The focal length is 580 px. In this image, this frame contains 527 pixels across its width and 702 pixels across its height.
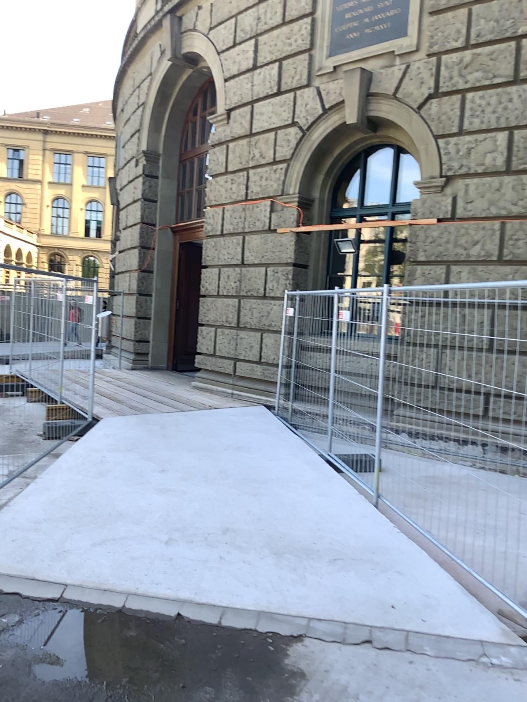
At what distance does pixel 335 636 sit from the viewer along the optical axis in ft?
10.2

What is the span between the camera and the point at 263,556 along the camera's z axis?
12.9 ft

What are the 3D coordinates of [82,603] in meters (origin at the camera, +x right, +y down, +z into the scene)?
(-1.02, 1.47, 3.30)

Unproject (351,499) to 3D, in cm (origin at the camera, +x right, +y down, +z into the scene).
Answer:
(76, 133, 499)

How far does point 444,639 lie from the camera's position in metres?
3.13

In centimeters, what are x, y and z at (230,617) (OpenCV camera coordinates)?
(-18, 152, 324)

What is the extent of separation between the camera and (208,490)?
4.96 metres

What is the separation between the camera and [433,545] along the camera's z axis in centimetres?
432

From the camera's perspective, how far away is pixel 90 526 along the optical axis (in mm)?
4215

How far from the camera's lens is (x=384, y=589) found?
11.7ft

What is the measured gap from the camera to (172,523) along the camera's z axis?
4324 millimetres

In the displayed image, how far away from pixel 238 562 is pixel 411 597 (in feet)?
3.62

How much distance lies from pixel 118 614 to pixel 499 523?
3.04 meters

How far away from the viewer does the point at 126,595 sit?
3355 millimetres
